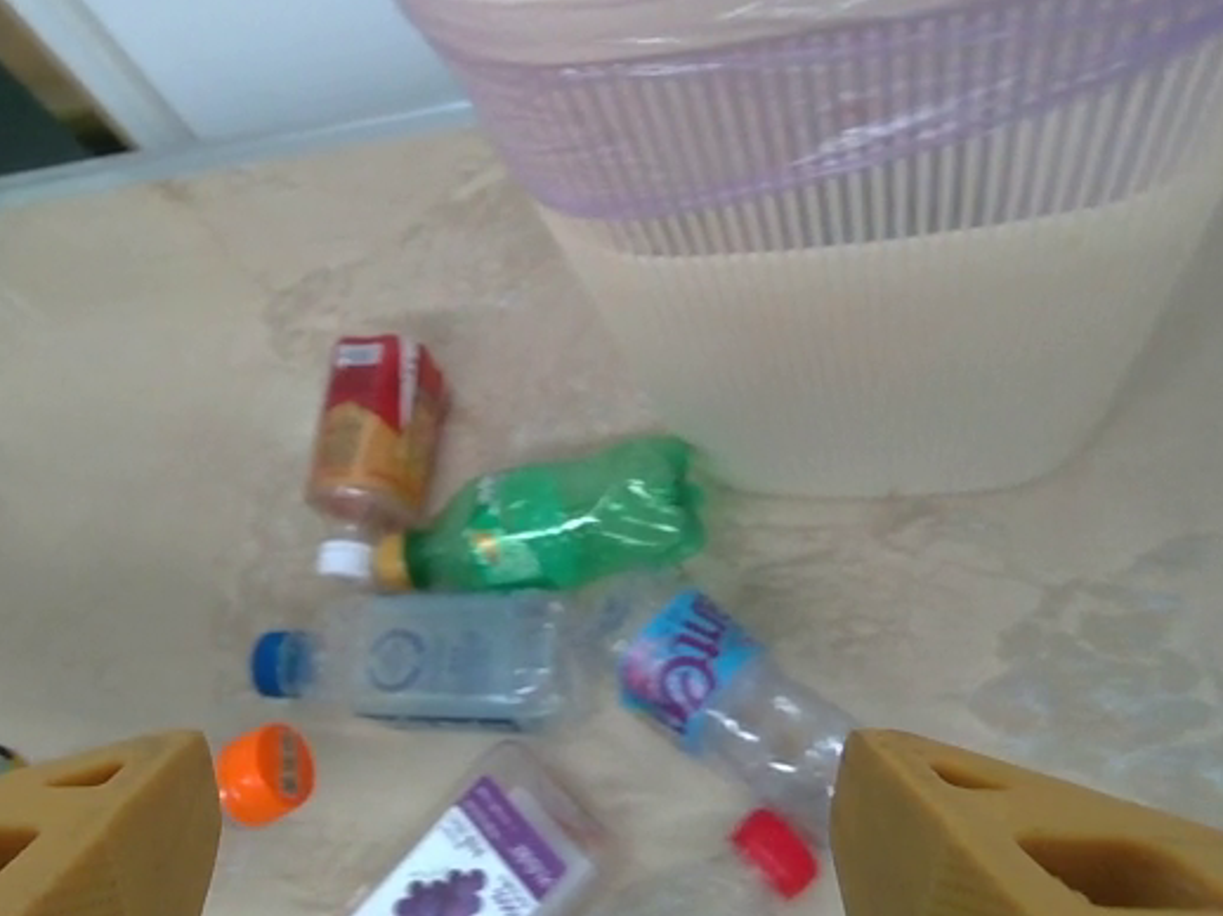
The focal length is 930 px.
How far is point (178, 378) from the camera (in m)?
0.63
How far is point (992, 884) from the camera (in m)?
0.06
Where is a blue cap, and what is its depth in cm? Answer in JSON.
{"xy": [270, 664], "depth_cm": 44.5}
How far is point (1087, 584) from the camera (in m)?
0.38
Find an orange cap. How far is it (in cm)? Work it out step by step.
Pixel: (265, 777)
Endpoints: (249, 733), (281, 817)
Size in the image = sqrt((281 - 249)**2 + (817 - 733)**2) = 90 px
Physical size ~ 2.9 cm
Depth = focal length * physical size / size in the image = 930 * 2.9 / 90 = 30.0 cm
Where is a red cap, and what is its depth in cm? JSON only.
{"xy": [777, 853], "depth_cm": 34.1}
